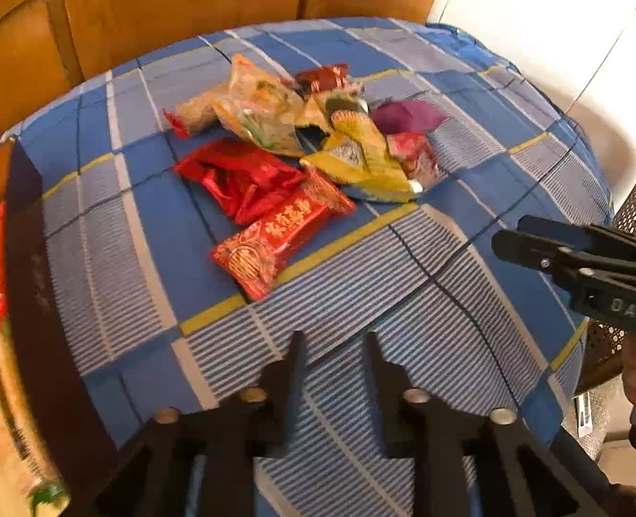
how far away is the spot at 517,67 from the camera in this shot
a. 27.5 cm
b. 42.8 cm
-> b
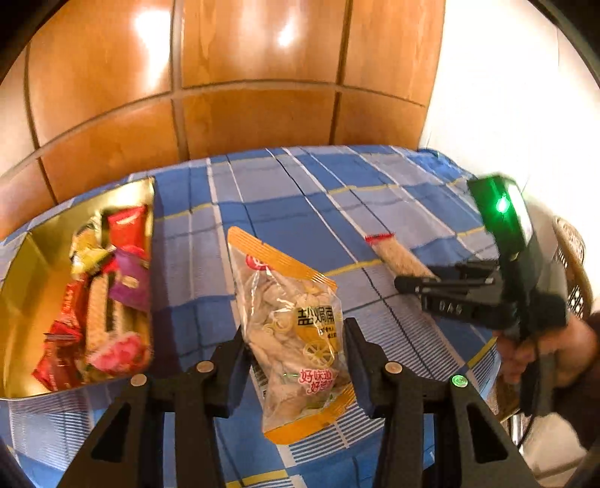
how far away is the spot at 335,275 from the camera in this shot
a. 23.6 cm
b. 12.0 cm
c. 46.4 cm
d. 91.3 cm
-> a
